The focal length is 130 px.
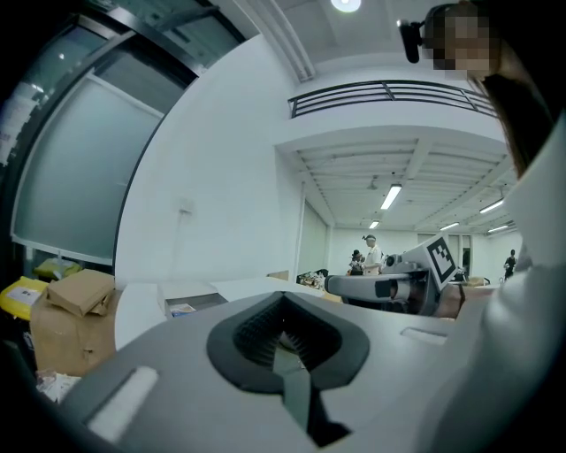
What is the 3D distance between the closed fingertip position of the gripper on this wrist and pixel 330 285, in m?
0.066

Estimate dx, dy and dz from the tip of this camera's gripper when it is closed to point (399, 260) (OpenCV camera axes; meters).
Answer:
(0.182, 0.004, 0.065)

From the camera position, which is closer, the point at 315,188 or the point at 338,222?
the point at 315,188

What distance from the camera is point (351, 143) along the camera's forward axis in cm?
178.2

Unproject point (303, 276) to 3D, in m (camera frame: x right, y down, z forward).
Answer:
(0.516, 1.306, 3.286)

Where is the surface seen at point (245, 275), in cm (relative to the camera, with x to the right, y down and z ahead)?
(-39.2, 51.0, 128.9)

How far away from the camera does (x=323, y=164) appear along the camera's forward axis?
96.82 inches

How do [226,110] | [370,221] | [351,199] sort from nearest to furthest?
[226,110], [351,199], [370,221]

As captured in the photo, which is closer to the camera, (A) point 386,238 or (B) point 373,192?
(B) point 373,192

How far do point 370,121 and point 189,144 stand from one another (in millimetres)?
1845

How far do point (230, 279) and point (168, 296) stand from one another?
0.773m

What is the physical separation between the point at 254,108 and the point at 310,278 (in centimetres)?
329.5

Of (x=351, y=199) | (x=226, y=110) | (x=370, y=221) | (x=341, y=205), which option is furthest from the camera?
(x=370, y=221)

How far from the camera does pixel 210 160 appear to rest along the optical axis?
0.920 meters

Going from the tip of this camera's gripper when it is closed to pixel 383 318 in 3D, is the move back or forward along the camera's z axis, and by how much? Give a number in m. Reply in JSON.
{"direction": "back", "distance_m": 0.059}

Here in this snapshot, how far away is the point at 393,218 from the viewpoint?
4.329 metres

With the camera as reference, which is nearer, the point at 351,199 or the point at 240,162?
the point at 240,162

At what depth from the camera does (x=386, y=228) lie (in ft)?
15.856

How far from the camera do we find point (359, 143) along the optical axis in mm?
1729

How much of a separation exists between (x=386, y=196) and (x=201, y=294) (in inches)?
134.86

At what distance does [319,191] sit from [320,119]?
2.236 meters

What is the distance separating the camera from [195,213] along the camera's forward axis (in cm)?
84.6

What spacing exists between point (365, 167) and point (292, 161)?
1443 mm

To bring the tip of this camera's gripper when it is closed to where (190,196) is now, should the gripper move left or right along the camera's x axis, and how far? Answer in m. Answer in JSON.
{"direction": "left", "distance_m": 0.653}

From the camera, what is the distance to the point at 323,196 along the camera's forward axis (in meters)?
3.925

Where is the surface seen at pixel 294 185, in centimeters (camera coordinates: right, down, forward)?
(20.9, -75.5, 241.4)

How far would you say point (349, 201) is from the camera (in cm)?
386.9
